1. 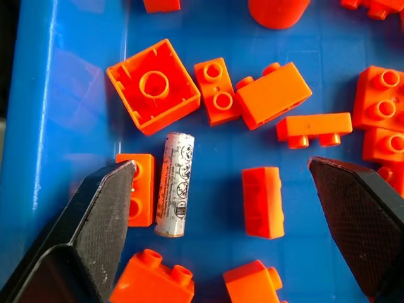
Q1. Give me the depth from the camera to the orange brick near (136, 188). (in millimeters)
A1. 108

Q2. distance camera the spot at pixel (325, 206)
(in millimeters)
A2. 89

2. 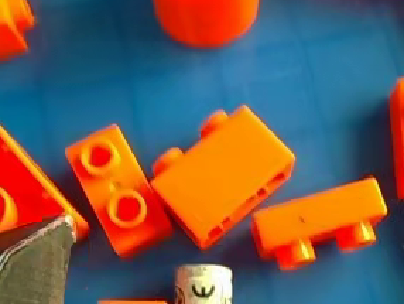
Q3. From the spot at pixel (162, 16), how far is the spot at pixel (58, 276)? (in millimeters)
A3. 89

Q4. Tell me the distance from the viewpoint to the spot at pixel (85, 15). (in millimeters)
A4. 167

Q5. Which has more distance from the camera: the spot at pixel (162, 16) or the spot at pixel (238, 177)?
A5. spot at pixel (162, 16)

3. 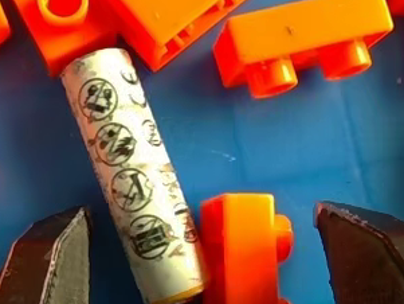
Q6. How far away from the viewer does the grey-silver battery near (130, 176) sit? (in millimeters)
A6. 94

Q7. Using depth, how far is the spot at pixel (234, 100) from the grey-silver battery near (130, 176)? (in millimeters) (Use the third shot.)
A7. 30

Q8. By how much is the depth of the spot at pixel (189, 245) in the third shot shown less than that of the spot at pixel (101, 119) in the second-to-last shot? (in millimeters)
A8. 59

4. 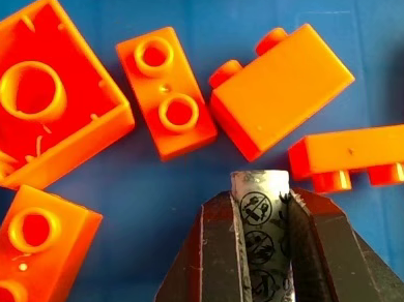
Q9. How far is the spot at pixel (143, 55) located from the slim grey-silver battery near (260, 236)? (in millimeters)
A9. 53

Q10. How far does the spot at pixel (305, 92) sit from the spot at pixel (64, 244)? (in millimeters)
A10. 65

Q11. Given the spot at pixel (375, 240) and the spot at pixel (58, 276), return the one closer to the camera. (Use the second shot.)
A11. spot at pixel (58, 276)

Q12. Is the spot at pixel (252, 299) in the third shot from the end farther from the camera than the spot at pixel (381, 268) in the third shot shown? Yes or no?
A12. Yes

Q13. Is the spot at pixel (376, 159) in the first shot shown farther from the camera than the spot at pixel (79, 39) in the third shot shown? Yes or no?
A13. Yes

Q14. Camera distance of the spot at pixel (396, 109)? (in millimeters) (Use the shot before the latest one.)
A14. 117

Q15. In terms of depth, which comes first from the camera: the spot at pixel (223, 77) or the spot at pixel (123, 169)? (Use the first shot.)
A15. spot at pixel (123, 169)

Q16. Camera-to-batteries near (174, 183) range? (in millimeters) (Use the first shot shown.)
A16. 113

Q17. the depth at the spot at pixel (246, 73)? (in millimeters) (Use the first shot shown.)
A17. 134

